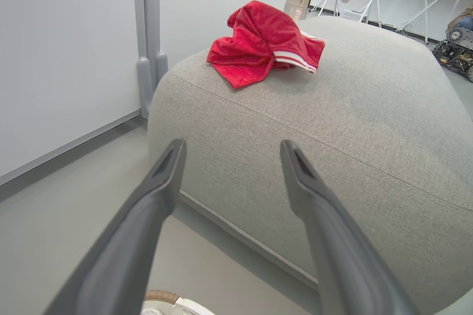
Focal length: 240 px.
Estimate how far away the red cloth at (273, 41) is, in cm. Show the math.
True size ≈ 12.1 cm
Edge pixels: (244, 86), (290, 17)
Size in the image = √((290 - 244)² + (86 - 17)²) = 83 px
Distance from the camera = focal length · true size / size in the image = 240 · 12.1 / 83 = 35.0 cm
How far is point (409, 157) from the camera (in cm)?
28.6
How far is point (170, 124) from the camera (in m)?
0.40
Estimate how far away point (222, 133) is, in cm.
35.0
